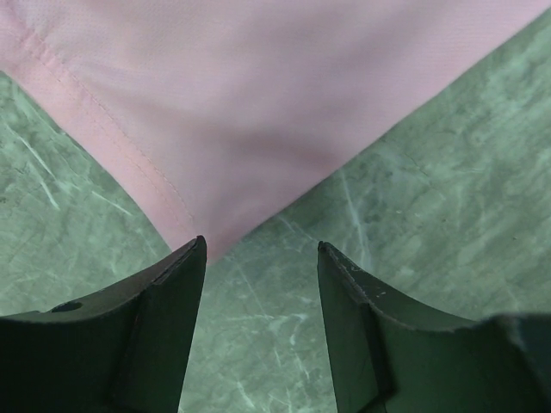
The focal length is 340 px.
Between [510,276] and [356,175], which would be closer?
[356,175]

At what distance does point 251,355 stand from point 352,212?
0.109 m

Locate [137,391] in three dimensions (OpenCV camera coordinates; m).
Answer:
(-0.033, 0.044, 0.079)

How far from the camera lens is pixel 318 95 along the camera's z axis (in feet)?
0.481

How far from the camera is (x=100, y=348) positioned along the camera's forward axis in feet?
0.202

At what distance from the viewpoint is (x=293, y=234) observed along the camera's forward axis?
0.570 feet

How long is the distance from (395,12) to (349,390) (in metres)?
0.139

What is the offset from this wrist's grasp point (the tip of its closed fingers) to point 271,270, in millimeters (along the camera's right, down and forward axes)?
(4, 16, 32)

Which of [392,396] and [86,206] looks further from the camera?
[86,206]

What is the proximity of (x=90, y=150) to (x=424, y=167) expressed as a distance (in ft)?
0.512

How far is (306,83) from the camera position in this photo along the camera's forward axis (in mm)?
144

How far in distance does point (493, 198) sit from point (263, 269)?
0.125 meters

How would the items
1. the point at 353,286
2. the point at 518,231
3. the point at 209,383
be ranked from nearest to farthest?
the point at 353,286 → the point at 518,231 → the point at 209,383

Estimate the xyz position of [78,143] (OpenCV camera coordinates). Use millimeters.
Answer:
(-87, -29, 148)

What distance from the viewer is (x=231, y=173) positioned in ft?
0.520

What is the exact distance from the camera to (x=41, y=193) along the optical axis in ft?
0.514

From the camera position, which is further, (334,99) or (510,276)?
(510,276)

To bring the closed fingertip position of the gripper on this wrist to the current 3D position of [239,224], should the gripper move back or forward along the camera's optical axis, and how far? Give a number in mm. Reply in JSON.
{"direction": "forward", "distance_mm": 20}

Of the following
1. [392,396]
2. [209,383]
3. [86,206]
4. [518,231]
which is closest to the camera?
[392,396]

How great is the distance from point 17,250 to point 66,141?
0.066m

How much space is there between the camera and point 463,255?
7.32 inches

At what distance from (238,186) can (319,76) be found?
0.202ft

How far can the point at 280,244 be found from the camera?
176 millimetres

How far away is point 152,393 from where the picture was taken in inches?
3.49

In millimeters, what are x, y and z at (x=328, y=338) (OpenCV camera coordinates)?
(20, 48, 123)

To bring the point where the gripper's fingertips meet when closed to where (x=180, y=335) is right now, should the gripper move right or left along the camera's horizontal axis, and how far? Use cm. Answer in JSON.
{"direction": "left", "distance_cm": 2.6}

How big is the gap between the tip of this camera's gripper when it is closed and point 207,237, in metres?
0.036
